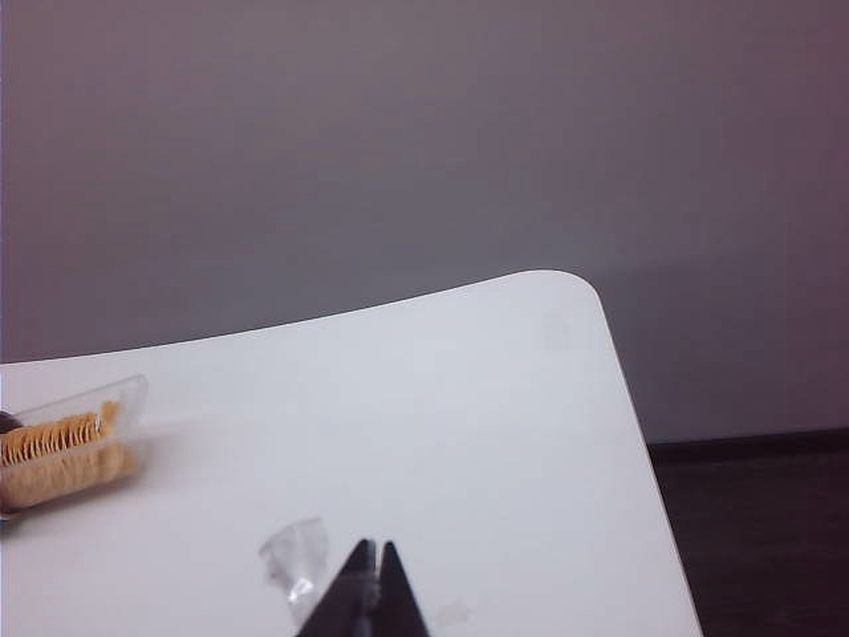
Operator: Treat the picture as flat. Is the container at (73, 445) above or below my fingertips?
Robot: above
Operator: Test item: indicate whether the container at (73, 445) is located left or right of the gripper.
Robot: left
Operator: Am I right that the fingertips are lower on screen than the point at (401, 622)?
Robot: no
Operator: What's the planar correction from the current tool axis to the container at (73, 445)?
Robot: 211 millimetres to the left; 175 millimetres down
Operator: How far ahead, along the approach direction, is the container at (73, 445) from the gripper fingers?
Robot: 204 millimetres
